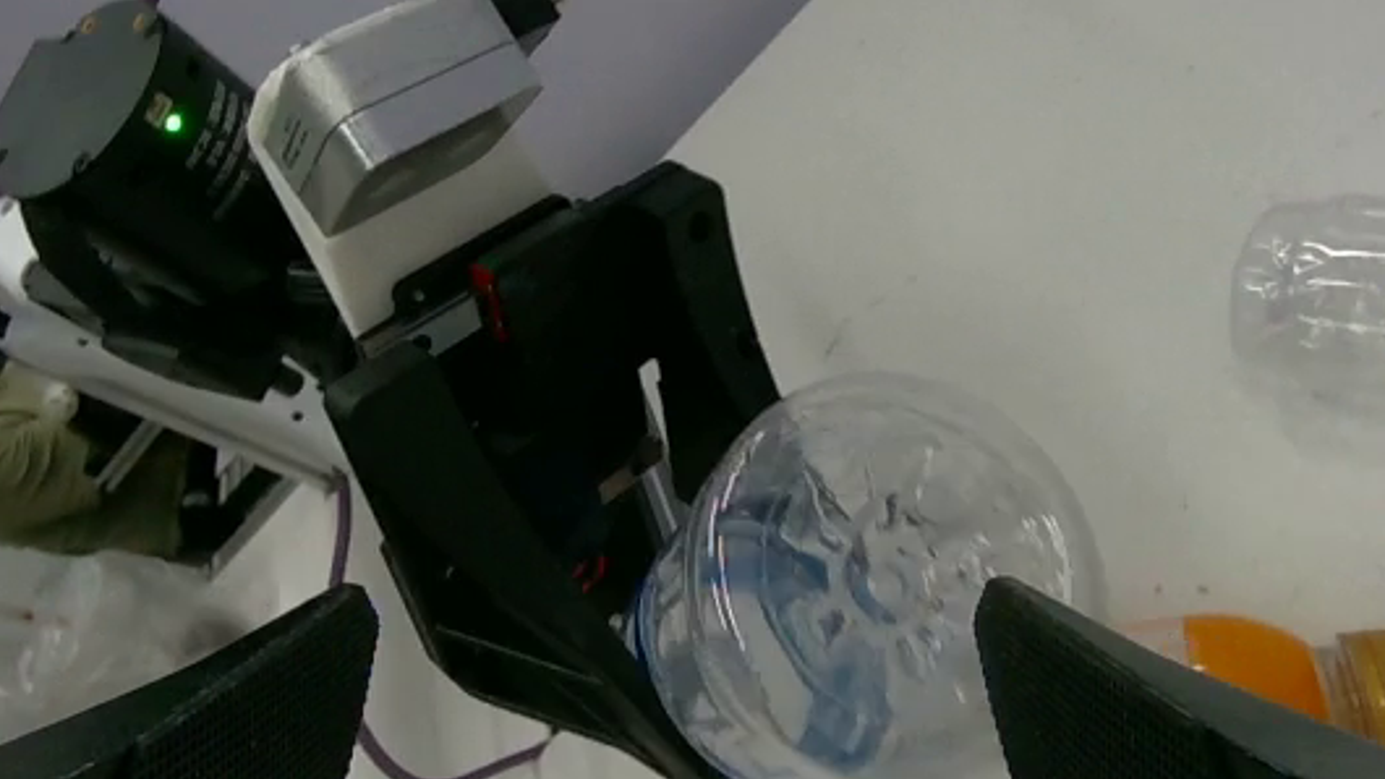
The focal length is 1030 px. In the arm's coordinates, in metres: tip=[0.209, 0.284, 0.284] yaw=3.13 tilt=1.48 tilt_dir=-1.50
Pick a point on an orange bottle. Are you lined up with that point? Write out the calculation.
Orange bottle: at (1373, 686)
Going straight down, the gripper lands at: (908, 681)
Offset right in the image ≈ 0.049 m
Offset up in the image ≈ 0.033 m
Image right, in the arm's axes = (cos(yaw), sin(yaw)) = (cos(3.13), sin(3.13)) = (-1.000, 0.012)
Image up, in the arm's axes = (-sin(yaw), cos(yaw)) = (-0.012, -1.000)
Move = offset right × image right + offset up × image up = 0.049 × (-1.000, 0.012) + 0.033 × (-0.012, -1.000) = (-0.049, -0.032) m
Target = tip + move = (0.209, 0.284) + (-0.049, -0.032) = (0.160, 0.252) m
Length of the move = √((-0.049)² + (-0.032)²) = 0.059 m
Lined up (within 0.02 m)? 0.059 ≥ 0.02, so no
